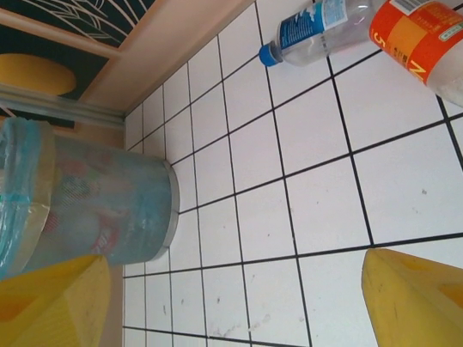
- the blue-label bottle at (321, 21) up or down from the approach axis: up
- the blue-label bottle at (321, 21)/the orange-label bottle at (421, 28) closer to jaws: the orange-label bottle
